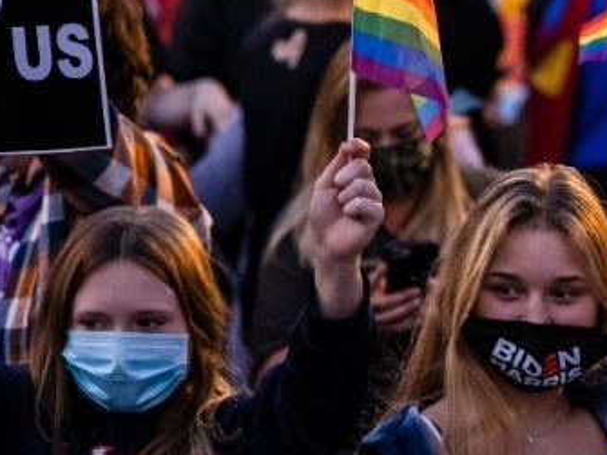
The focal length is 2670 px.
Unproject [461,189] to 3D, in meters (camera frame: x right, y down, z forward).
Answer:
(0.36, -0.09, 6.16)

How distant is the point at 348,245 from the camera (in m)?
4.33

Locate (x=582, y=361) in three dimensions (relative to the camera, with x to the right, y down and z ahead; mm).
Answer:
(457, 220, 4368)

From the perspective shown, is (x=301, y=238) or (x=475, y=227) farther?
(x=301, y=238)

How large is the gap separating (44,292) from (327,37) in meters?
2.83

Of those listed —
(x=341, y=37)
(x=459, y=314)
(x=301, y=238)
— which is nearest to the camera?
(x=459, y=314)

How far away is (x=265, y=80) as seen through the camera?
761 cm

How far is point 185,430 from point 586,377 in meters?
0.70

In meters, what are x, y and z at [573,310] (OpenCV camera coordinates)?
(0.45, 0.14, 4.43)

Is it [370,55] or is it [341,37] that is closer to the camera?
[370,55]

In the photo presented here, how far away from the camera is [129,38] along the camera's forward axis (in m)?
5.92

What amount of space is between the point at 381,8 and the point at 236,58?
4093 millimetres

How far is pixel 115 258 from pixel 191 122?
448 cm

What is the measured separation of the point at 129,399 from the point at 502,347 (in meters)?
0.68

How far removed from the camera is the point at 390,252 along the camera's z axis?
568cm

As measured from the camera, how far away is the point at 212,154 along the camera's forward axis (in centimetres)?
784

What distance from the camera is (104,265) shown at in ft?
15.5

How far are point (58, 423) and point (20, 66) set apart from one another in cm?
68

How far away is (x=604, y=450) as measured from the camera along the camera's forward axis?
443 centimetres

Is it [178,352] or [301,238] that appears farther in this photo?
[301,238]

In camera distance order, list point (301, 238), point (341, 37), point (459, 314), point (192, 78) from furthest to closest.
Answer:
point (192, 78) → point (341, 37) → point (301, 238) → point (459, 314)

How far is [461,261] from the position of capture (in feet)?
14.7

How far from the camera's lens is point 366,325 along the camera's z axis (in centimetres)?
446
